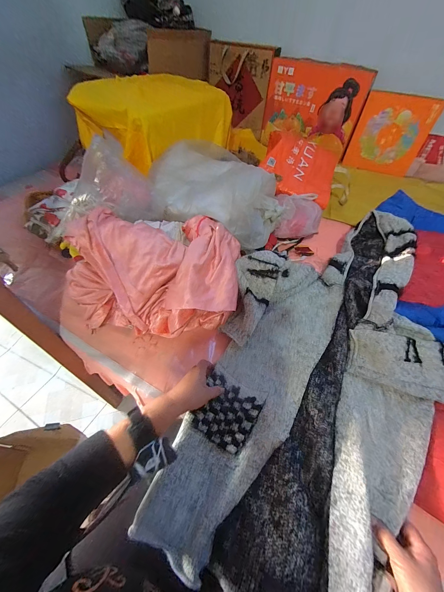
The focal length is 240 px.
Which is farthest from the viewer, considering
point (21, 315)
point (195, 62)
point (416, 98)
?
point (195, 62)

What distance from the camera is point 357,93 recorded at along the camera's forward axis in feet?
3.347

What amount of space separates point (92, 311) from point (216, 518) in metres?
0.469

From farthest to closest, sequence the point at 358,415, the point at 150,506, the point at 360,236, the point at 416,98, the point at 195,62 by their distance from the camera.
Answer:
the point at 195,62 → the point at 416,98 → the point at 360,236 → the point at 358,415 → the point at 150,506

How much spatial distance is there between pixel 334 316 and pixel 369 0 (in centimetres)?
154.2

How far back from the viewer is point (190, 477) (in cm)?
42.7

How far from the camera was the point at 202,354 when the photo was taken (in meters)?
0.565

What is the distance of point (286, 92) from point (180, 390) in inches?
54.37

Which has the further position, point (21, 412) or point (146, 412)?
point (21, 412)

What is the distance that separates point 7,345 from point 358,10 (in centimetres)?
233.7

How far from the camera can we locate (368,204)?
0.991 metres

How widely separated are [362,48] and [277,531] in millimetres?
1928

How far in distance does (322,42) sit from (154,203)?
1.377 m

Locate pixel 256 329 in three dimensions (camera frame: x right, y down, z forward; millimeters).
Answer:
(84, 81, 577)

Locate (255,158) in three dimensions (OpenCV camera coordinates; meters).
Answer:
(0.138, -0.560, 0.962)

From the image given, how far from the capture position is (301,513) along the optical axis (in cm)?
37.4

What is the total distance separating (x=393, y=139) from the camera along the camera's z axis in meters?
1.089

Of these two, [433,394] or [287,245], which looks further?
[287,245]

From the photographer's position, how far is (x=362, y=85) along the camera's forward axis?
0.998 meters

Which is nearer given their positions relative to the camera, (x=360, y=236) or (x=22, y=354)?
(x=360, y=236)

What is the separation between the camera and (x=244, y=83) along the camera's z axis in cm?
117.9

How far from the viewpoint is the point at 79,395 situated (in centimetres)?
105.5

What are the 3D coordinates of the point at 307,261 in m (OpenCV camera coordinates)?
(0.274, -0.111, 0.762)
